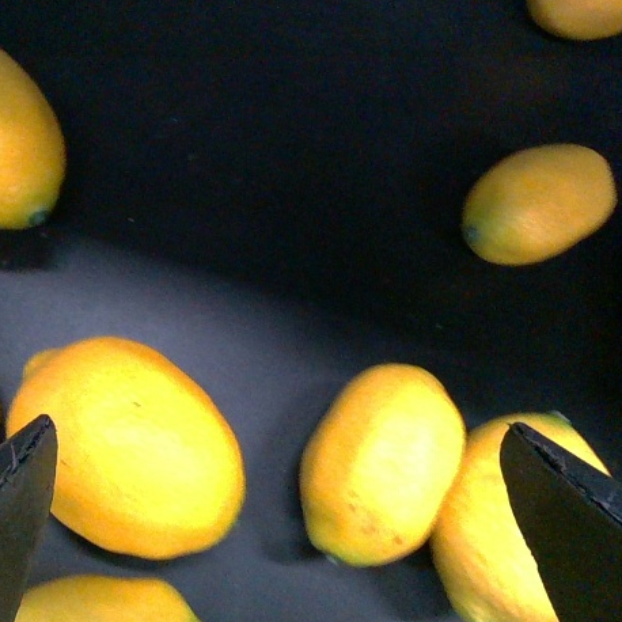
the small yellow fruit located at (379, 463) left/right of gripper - Right
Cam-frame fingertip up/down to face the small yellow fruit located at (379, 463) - Down
